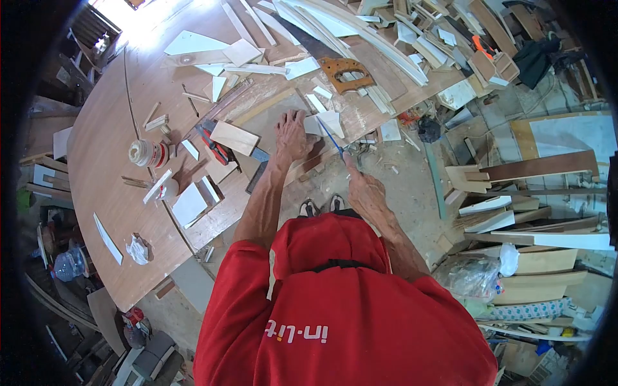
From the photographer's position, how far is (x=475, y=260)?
1196mm

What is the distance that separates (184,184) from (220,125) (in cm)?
21.1

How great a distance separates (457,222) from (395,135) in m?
0.96

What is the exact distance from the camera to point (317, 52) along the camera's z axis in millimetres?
480

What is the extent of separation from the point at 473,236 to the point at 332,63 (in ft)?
5.80

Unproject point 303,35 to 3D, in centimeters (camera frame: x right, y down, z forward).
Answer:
(-5.1, -52.3, 46.9)

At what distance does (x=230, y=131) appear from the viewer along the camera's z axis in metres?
0.47

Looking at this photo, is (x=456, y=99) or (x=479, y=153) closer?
(x=456, y=99)

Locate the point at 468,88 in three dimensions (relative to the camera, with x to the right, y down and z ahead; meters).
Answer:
(0.623, -0.465, 0.551)

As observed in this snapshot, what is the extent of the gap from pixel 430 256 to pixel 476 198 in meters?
0.63

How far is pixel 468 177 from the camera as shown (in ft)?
3.81

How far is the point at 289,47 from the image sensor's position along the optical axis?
492 millimetres

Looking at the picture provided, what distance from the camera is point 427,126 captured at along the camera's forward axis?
1270 mm

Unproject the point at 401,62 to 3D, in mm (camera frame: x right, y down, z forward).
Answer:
(270, -455, 497)

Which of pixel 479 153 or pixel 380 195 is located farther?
pixel 479 153

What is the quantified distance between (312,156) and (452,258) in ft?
5.16

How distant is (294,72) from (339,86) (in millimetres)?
144

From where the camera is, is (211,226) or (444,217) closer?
(211,226)

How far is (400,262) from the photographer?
0.36 m

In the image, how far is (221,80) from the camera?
0.47 meters

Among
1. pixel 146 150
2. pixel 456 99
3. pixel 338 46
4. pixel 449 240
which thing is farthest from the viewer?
pixel 449 240

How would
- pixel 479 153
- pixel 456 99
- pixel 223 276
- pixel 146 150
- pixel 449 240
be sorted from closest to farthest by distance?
pixel 223 276 < pixel 146 150 < pixel 456 99 < pixel 479 153 < pixel 449 240

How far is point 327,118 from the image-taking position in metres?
0.51
